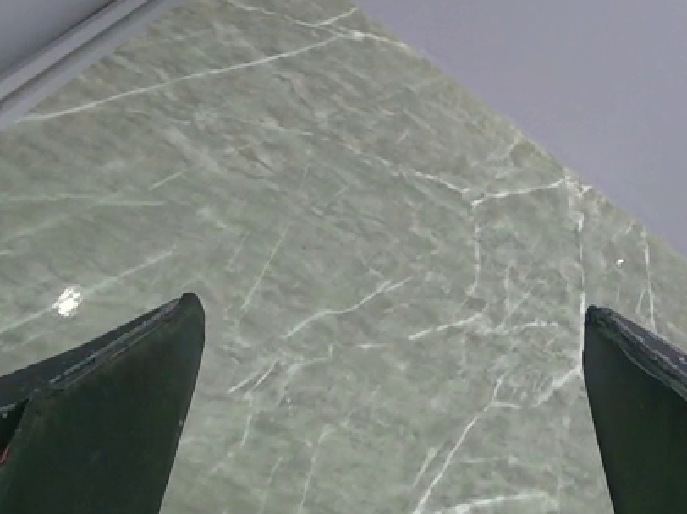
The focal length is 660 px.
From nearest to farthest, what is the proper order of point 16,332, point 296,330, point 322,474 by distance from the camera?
point 16,332 < point 322,474 < point 296,330

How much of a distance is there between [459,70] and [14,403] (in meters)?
0.69

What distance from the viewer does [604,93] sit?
66.9cm

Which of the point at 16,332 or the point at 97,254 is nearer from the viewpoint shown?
the point at 16,332

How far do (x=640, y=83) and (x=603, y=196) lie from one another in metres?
0.14

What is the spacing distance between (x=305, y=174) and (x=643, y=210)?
0.43m

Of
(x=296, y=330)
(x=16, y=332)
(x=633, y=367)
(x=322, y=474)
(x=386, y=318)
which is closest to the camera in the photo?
(x=633, y=367)

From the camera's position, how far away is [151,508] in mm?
129

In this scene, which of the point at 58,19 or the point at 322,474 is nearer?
the point at 322,474

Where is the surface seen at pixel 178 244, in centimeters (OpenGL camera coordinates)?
(-11.0, 0.9, -46.3)

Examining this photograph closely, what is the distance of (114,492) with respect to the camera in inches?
4.48

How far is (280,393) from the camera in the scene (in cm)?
43.9

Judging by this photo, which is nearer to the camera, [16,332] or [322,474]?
[16,332]

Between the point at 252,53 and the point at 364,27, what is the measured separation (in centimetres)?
15.5

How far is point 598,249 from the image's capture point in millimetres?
685

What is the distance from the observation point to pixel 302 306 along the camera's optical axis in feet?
1.58

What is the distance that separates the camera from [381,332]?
0.50 m

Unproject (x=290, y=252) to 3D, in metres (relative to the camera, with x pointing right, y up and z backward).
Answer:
(-0.038, 0.003, -0.501)

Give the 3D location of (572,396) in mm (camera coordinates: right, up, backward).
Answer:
(198, -120, -555)

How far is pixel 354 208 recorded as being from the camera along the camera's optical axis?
0.55 metres

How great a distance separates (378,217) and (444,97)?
208 millimetres

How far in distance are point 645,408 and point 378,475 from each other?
0.35 meters

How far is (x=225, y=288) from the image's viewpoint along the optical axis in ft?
1.51
